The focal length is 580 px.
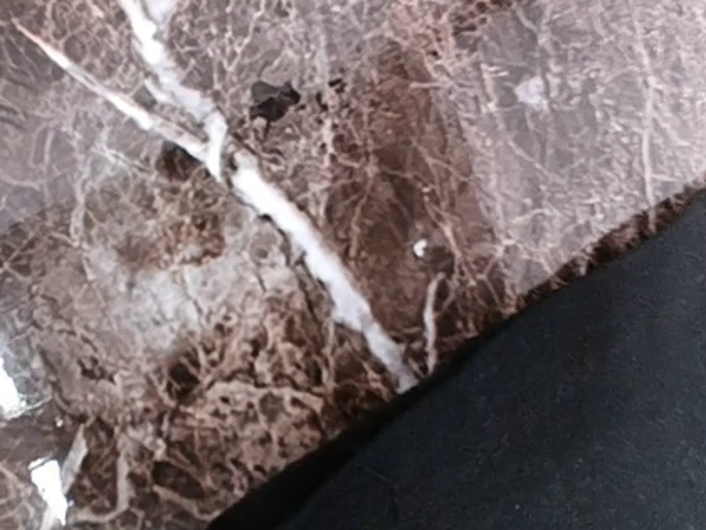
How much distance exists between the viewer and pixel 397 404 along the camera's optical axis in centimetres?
11.3

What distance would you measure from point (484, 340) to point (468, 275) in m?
0.014

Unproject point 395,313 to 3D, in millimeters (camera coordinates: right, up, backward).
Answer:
(8, -9, -111)

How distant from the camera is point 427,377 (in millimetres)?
115

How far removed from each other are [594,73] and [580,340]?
2.38 inches

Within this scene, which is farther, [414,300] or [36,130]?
[414,300]

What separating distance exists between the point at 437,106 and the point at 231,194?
4.4cm

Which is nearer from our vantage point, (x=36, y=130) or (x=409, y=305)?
(x=36, y=130)

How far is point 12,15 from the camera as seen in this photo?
0.280 feet

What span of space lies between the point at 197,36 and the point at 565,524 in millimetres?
135

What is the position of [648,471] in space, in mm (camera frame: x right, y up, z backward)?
(80, -52, -133)

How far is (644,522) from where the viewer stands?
136 millimetres

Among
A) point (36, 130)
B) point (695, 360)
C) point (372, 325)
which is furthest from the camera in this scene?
point (695, 360)

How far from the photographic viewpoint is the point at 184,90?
96 millimetres

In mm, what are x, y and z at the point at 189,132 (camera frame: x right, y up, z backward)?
(-28, 24, -97)

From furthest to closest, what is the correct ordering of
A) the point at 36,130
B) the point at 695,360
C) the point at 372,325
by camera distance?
1. the point at 695,360
2. the point at 372,325
3. the point at 36,130

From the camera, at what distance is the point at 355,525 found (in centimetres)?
11.1

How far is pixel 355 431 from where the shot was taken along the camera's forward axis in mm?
111

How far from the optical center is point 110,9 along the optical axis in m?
0.091

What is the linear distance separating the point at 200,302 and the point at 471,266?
53mm

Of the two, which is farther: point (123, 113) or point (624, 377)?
point (624, 377)

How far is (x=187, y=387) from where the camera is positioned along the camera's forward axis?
0.330 feet

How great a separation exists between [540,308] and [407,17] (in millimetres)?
65
